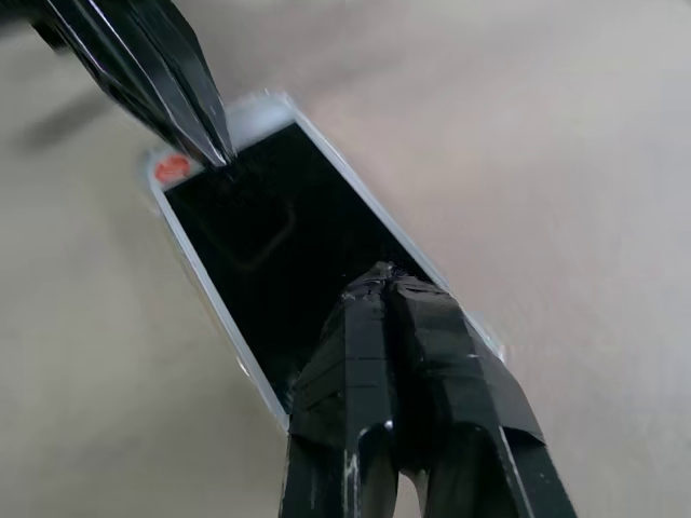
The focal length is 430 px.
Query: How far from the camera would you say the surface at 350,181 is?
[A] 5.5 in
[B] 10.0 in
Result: A
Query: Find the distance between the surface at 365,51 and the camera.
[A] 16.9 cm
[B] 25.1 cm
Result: A
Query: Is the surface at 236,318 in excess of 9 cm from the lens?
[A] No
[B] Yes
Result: B
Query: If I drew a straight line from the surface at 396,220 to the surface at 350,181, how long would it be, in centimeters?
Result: 2.0 cm
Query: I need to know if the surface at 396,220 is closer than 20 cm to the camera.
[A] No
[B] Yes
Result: B
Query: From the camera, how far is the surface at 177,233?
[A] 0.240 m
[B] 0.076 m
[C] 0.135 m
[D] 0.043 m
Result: C
